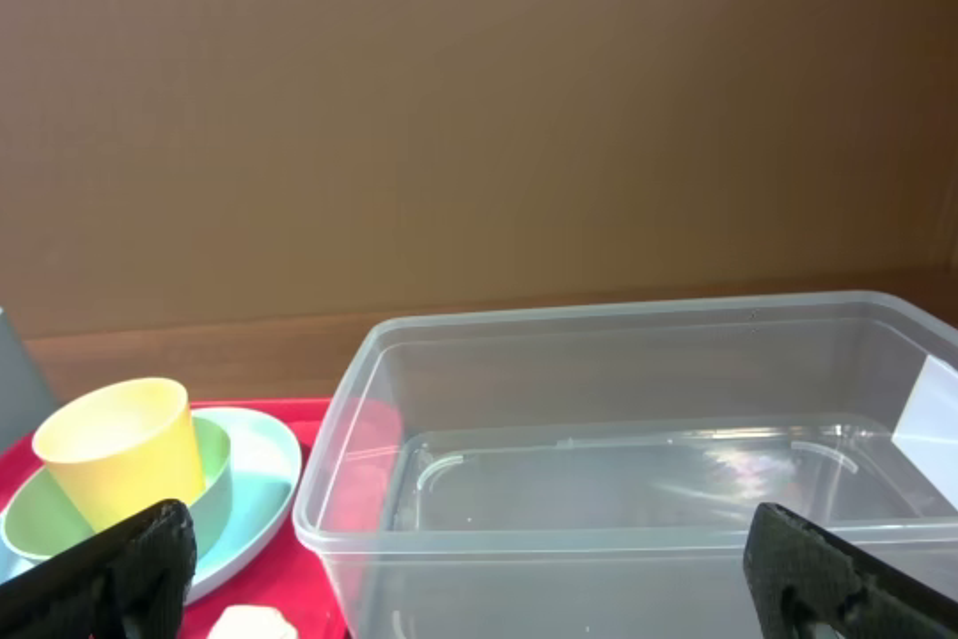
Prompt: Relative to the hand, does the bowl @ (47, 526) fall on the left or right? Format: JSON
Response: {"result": "left"}

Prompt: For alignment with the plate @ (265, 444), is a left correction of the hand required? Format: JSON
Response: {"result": true}

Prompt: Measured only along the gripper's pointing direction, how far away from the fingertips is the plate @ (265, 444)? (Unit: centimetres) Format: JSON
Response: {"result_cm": 25.0}

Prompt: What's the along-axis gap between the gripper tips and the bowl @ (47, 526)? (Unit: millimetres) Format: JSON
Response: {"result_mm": 162}

